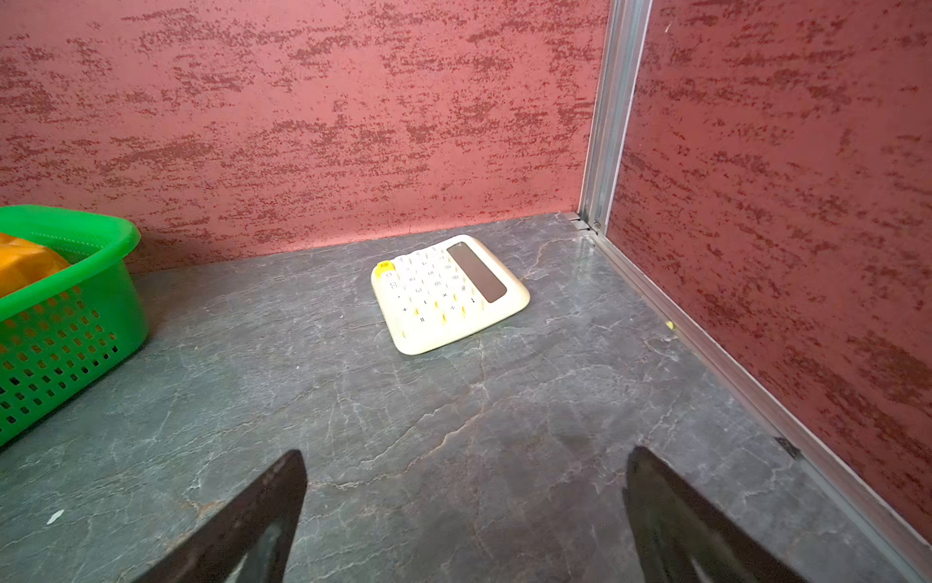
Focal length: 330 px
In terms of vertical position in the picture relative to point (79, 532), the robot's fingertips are further up.
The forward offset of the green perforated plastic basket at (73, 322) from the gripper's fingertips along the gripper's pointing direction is 0.155 meters.
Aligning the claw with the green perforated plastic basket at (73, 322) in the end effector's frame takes 0.298 meters left and 0.052 meters down.
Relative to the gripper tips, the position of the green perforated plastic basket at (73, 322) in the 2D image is higher.
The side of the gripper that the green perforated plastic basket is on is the left.
